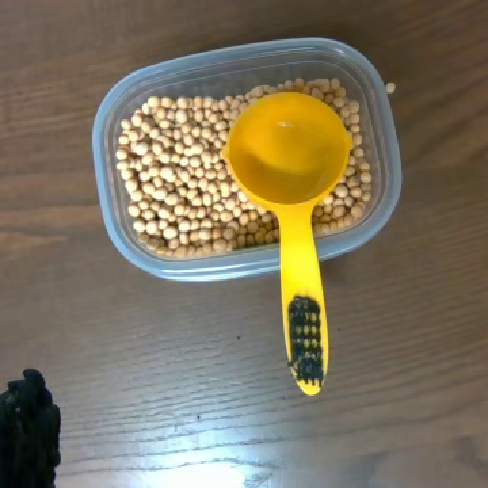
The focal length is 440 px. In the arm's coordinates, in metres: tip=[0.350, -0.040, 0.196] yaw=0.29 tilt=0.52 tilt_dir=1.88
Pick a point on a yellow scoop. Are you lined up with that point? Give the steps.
Yellow scoop: pixel (288, 143)
Where the gripper would land: (263, 321)
Error right in the image ≈ 0.013 m
Error up in the image ≈ 0.105 m
Image right, in the arm's axes = (cos(yaw), sin(yaw)) = (cos(0.29), sin(0.29)) = (0.958, 0.286)
Image up, in the arm's axes = (-sin(yaw), cos(yaw)) = (-0.286, 0.958)
Move = error right * image right + error up * image up = 0.013 * (0.958, 0.286) + 0.105 * (-0.286, 0.958) = (-0.018, 0.104) m
Goal = tip + move = (0.350, -0.040) + (-0.018, 0.104) = (0.332, 0.064) m
Length of the move = sqrt((-0.018)^2 + 0.104^2) = 0.106 m
Lined up (within 0.02 m)? 0.106 >= 0.02, so no
